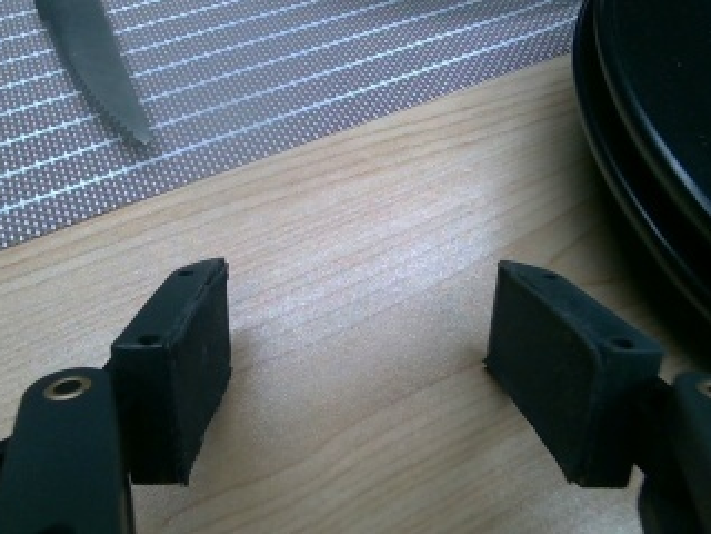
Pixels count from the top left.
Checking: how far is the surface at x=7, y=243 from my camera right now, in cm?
Approximately 11.4cm

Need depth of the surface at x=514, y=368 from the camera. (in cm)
Approximately 8.6cm

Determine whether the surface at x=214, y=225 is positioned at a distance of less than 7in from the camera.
Yes

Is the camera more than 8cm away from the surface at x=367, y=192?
Yes

